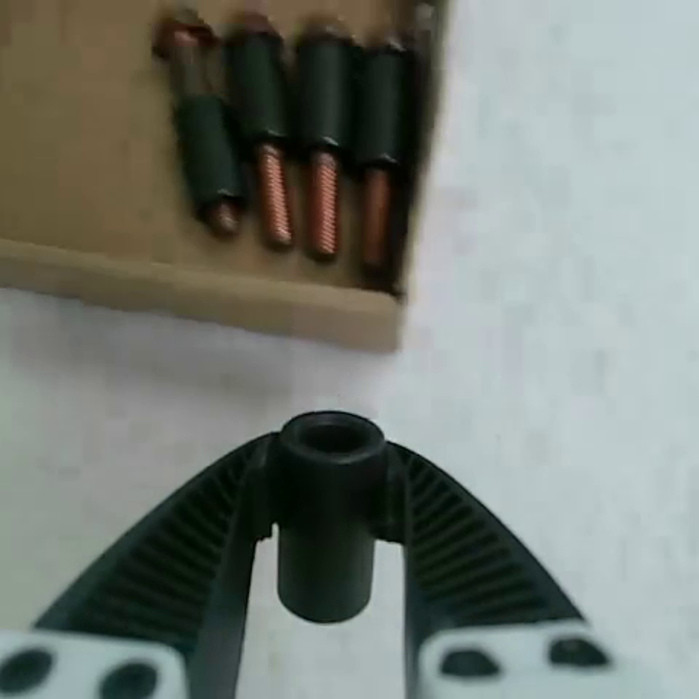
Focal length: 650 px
- Looking at the picture, what's the actual width of the sleeve? [cm] Round it.
- 2 cm.
- depth of the sleeve
[cm] Round it.
- 12 cm.
- The sleeve — real length? [cm] Round it.
- 4 cm.
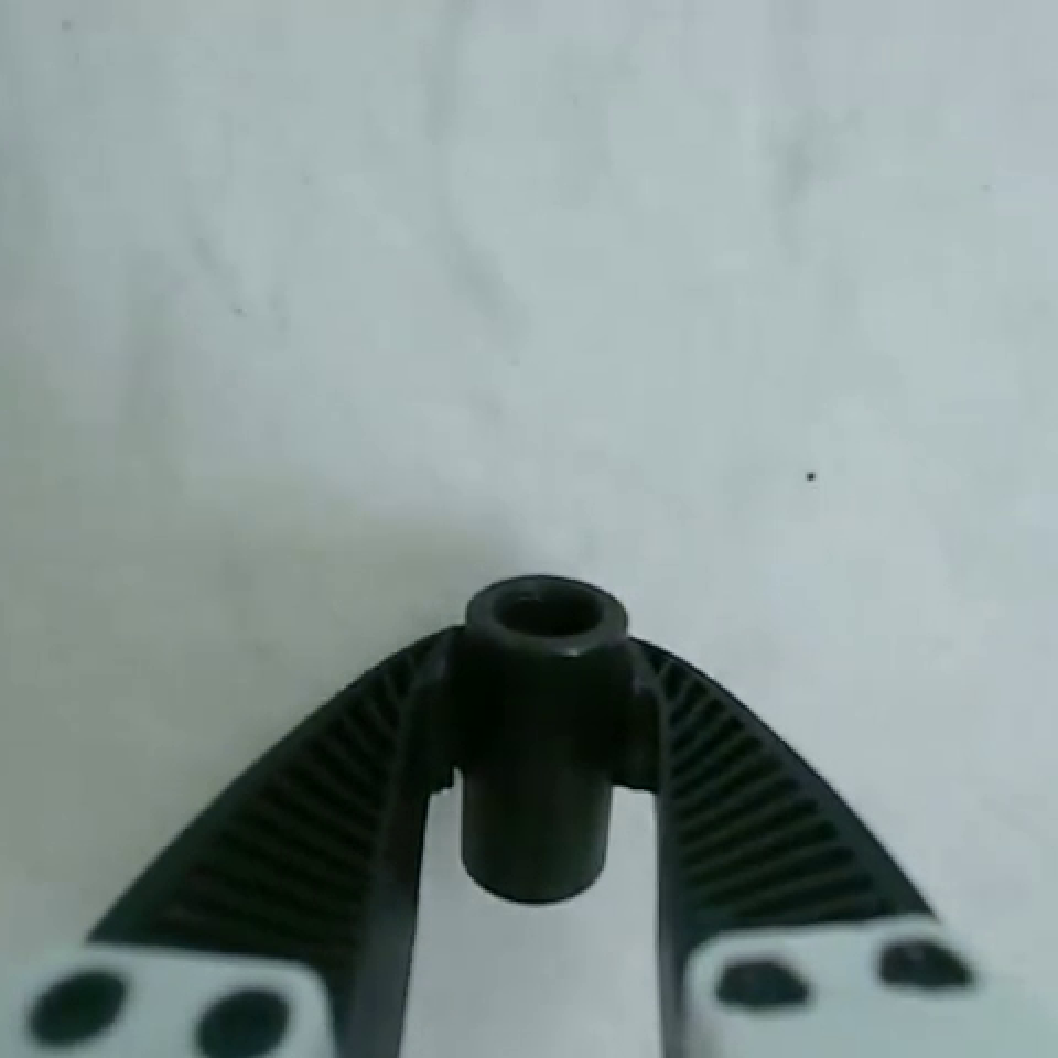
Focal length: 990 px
- Looking at the picture, what's the actual width of the black cylindrical sleeve? [cm] Round it.
- 2 cm.
- depth of the black cylindrical sleeve
[cm] Round it.
- 12 cm.
- The black cylindrical sleeve — real length? [cm] Round it.
- 4 cm.
